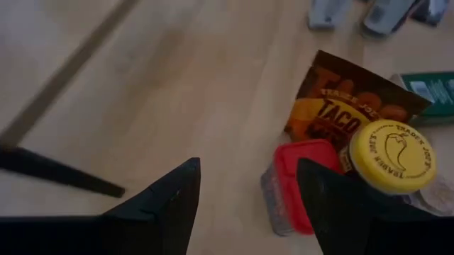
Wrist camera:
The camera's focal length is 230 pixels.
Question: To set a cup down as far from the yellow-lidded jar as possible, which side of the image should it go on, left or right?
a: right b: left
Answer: b

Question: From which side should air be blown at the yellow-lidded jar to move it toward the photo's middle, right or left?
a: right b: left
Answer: a

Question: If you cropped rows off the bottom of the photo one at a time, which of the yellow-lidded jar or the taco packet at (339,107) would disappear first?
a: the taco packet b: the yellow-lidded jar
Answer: b

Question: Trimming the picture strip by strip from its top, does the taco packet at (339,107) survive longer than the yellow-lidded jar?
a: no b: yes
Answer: a

